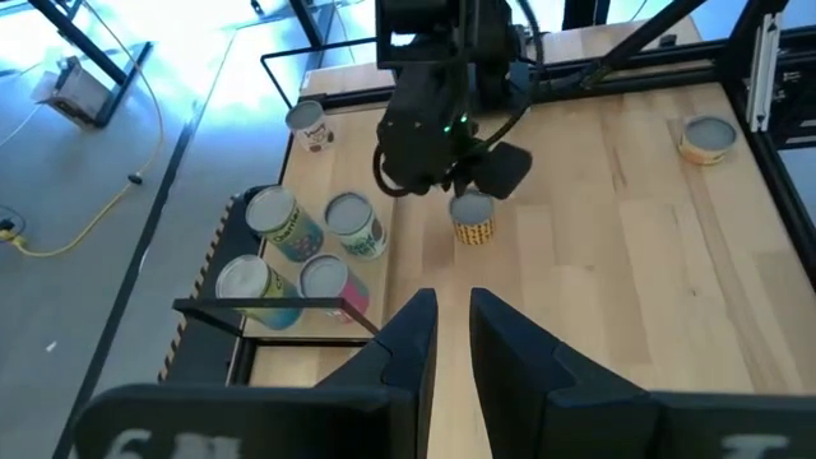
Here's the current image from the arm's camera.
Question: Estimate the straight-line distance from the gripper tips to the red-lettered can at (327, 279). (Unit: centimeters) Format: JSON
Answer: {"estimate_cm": 40}

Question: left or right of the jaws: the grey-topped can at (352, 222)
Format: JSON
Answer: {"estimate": "left"}

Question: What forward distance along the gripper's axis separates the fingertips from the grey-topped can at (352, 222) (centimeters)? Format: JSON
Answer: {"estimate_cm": 40}

